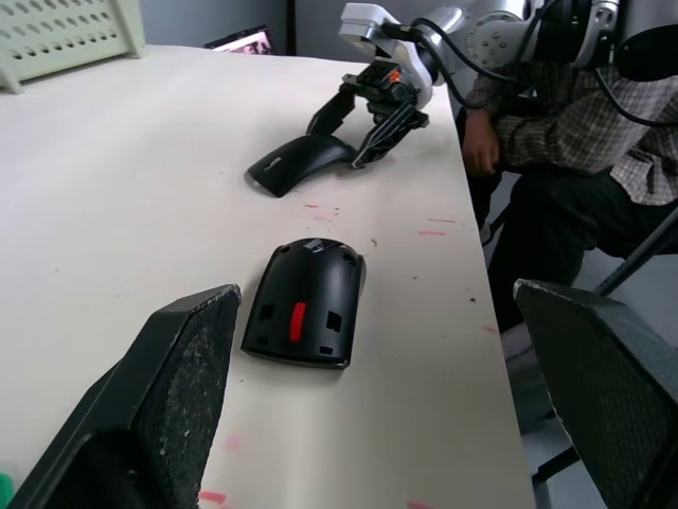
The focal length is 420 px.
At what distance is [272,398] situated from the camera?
0.664ft

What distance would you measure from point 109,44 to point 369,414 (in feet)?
2.27

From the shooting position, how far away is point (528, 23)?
1.208ft

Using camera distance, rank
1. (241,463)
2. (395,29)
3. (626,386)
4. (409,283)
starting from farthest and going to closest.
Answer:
(395,29)
(409,283)
(241,463)
(626,386)

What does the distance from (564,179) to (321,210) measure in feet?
2.27

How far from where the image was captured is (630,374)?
0.208ft

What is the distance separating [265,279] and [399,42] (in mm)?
270

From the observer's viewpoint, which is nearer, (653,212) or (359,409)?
(359,409)

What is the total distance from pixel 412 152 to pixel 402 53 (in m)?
0.09

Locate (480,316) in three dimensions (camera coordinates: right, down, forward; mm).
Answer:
(88, 37, 259)

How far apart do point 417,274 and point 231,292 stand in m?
0.21

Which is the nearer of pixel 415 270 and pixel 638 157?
pixel 415 270

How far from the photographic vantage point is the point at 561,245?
2.813 ft

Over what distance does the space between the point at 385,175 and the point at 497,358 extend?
0.21 meters

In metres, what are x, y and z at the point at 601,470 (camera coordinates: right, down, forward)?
(0.044, 0.036, 0.070)

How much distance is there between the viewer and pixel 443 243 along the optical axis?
1.048ft

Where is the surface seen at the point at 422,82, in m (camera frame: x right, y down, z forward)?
(0.079, -0.168, 0.397)

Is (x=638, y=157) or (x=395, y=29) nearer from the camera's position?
(x=395, y=29)

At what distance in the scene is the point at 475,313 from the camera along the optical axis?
0.26m

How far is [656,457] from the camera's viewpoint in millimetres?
59

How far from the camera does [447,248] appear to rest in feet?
1.03

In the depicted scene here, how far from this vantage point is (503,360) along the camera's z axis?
0.766 feet

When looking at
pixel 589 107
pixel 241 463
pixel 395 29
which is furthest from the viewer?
pixel 589 107
